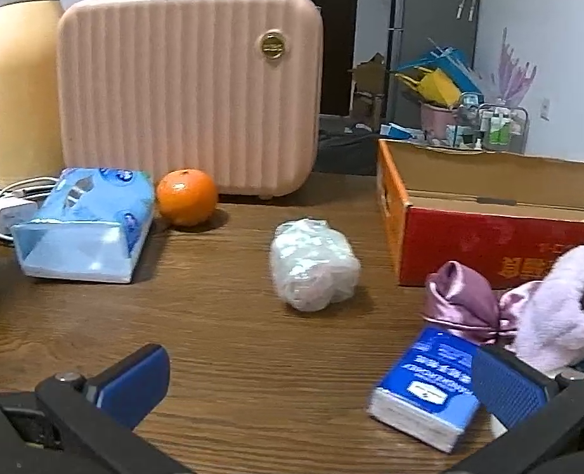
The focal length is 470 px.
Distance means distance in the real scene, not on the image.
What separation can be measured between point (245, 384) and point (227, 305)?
0.089 metres

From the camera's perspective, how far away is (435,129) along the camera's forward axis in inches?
103.94

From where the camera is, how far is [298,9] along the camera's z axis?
44.4 cm

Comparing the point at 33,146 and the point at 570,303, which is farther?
the point at 33,146

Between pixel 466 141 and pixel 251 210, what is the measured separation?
1.920 metres

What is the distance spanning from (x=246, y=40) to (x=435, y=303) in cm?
32.5

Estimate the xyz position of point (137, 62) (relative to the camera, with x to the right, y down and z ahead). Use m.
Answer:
(-0.169, -0.188, 0.472)

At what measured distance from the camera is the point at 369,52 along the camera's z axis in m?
4.491

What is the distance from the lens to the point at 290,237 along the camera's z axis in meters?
0.341

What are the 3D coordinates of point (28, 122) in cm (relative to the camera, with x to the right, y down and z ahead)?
(-33.8, -14.4, 52.8)

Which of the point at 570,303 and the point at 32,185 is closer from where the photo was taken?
the point at 570,303

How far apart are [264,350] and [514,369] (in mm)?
217

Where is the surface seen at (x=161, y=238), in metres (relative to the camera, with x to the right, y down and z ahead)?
(-0.128, 0.002, 0.452)

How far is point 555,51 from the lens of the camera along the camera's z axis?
161.4cm

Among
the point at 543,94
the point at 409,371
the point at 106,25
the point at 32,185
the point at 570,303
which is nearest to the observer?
the point at 570,303

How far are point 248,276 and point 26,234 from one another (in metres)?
0.191

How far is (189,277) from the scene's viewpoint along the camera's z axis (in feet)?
1.275

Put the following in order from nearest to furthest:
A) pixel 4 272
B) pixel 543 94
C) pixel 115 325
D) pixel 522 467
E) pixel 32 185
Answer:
pixel 522 467 < pixel 115 325 < pixel 4 272 < pixel 32 185 < pixel 543 94

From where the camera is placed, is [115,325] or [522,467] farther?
[115,325]

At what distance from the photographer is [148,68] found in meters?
0.474

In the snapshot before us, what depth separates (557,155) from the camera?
1624mm

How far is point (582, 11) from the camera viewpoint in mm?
1362

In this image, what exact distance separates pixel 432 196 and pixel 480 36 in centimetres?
257.8
